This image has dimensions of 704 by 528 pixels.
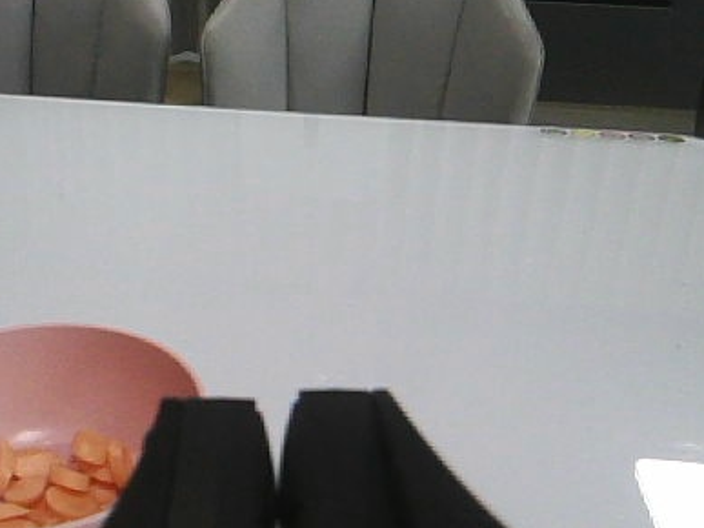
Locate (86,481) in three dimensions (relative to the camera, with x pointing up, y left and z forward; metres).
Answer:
(-0.089, 0.109, 0.365)

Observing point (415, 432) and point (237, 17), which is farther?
point (237, 17)

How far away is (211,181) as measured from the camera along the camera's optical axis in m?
0.73

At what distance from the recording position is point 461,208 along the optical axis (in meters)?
0.71

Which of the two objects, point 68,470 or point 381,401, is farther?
point 68,470

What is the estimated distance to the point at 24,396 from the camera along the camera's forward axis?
392mm

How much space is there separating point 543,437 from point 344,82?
95.9 cm

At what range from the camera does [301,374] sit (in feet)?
1.59

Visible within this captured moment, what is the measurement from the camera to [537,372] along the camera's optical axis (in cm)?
50.9

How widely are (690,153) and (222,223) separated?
18.27 inches

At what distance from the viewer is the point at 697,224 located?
2.349 ft

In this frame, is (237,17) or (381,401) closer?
(381,401)

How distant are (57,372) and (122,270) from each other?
183 millimetres

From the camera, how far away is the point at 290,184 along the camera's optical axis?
73.0 cm

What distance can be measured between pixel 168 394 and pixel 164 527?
1.007ft

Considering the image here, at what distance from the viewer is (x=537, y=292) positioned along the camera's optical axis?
1.950ft

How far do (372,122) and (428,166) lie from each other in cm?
12.7

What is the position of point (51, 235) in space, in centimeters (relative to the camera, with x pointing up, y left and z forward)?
(1.9, 21.1, 61.3)

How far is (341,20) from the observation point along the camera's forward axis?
51.83 inches

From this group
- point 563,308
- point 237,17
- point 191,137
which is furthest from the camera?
point 237,17

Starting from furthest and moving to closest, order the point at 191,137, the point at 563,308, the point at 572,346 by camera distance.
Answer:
the point at 191,137 → the point at 563,308 → the point at 572,346

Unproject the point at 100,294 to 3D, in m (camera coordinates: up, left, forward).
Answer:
(-0.019, 0.155, 0.545)

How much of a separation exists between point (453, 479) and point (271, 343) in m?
0.42
